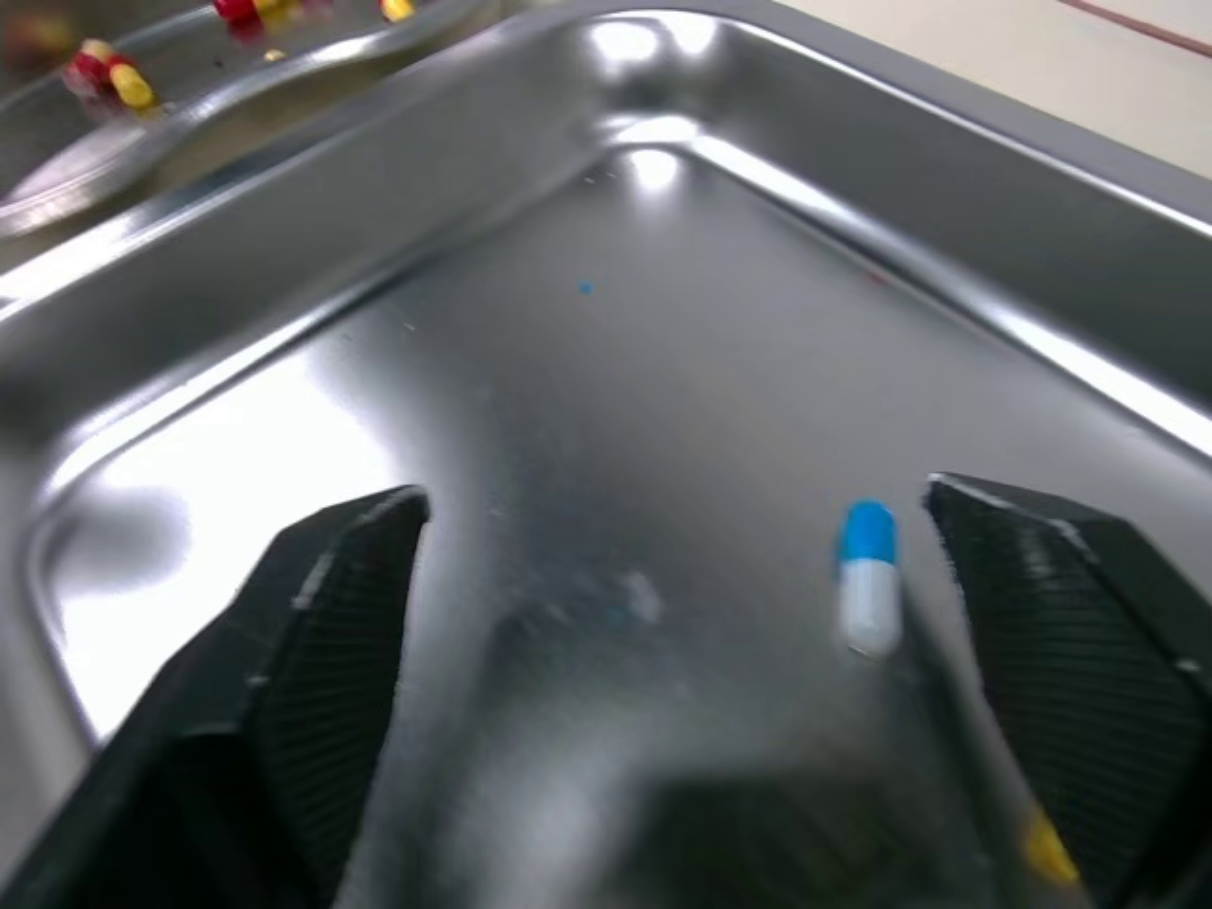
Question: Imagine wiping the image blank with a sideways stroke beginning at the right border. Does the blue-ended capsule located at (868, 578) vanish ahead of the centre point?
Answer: yes

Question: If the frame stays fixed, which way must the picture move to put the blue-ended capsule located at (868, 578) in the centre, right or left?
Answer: left

